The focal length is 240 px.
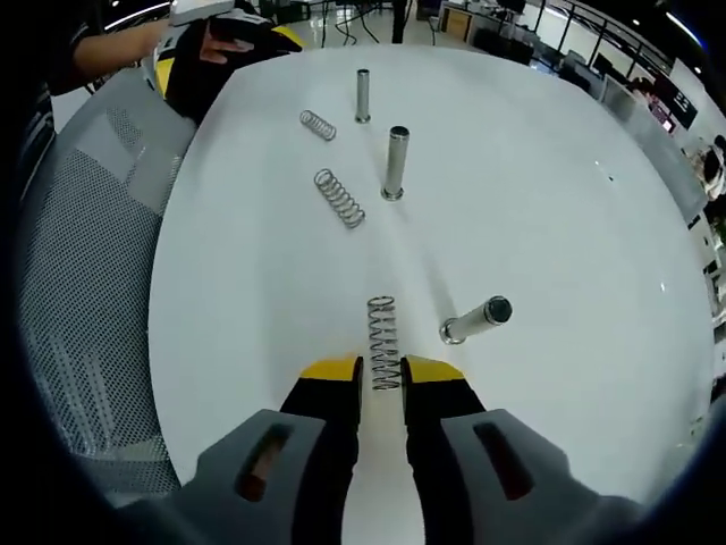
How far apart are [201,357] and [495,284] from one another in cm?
19.7

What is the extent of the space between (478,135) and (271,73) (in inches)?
16.38

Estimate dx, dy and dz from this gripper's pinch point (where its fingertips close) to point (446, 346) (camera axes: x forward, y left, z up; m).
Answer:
(0.001, -0.037, 0.014)

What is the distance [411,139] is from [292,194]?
0.425ft

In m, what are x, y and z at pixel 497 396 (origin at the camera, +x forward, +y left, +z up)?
(0.111, -0.072, -0.079)

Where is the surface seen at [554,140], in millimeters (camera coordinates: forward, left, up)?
(266, -288, 194)

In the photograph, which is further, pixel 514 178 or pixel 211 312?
pixel 514 178

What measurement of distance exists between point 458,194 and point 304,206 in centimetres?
12.2

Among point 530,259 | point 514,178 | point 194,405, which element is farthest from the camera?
point 514,178

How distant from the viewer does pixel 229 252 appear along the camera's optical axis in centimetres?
15.0

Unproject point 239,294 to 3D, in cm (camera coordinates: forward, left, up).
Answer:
(13.6, 8.5, -2.1)

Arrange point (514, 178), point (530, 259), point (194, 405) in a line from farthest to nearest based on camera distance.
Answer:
1. point (514, 178)
2. point (530, 259)
3. point (194, 405)

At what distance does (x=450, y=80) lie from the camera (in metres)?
0.33

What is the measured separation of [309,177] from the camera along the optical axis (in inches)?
7.28

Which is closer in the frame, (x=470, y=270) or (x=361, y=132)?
(x=470, y=270)

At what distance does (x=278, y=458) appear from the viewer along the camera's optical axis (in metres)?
0.04

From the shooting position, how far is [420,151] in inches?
8.15

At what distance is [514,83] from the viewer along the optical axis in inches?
14.84

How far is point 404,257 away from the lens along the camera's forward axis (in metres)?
0.15

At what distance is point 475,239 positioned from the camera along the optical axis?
0.530 feet

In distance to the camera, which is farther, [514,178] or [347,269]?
[514,178]

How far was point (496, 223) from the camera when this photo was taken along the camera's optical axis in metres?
0.17

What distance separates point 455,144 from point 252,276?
0.22 meters

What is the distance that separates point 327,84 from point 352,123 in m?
0.14

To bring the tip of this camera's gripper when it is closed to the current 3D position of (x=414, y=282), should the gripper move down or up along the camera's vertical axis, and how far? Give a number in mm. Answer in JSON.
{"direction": "up", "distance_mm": 49}

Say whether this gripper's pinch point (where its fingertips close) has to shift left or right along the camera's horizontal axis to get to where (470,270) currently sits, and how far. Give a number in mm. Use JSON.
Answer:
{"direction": "right", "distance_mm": 59}

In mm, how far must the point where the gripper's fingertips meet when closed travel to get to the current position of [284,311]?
66
